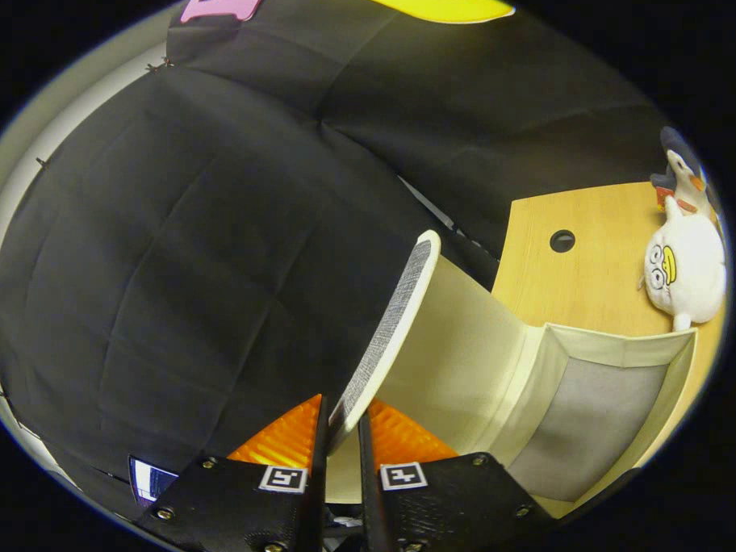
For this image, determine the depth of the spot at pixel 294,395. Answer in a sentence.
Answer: The range from the camera to the spot at pixel 294,395 is 72.7 centimetres.
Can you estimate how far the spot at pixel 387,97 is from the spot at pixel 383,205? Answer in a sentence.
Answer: Taking depth into account, the spot at pixel 383,205 and the spot at pixel 387,97 are 40.5 centimetres apart.
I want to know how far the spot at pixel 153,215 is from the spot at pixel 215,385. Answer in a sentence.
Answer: The spot at pixel 153,215 and the spot at pixel 215,385 sit about 58.8 centimetres from each other.
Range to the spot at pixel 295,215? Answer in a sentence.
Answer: The depth of the spot at pixel 295,215 is 73.1 centimetres.
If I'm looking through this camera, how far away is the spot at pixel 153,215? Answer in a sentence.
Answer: The spot at pixel 153,215 appears at a camera distance of 54.0 centimetres.
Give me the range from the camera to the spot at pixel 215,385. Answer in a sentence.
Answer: Judging by eye, the spot at pixel 215,385 is 60.0 centimetres from the camera.
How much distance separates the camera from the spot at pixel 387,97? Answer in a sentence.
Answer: The depth of the spot at pixel 387,97 is 52.9 centimetres.
